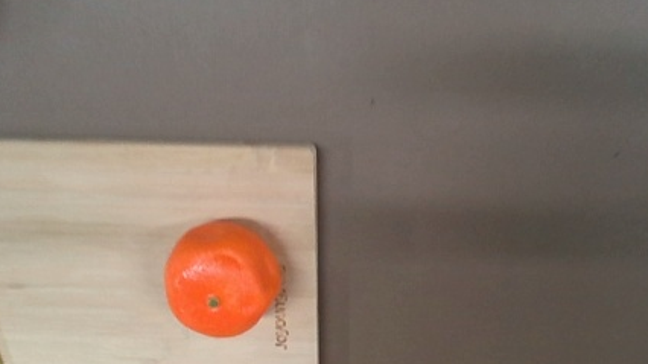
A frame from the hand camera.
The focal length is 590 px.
width across the orange (metres): 0.071
measured distance the orange seen at (x=224, y=279) to the pale board seen at (x=69, y=227) (metres): 0.132
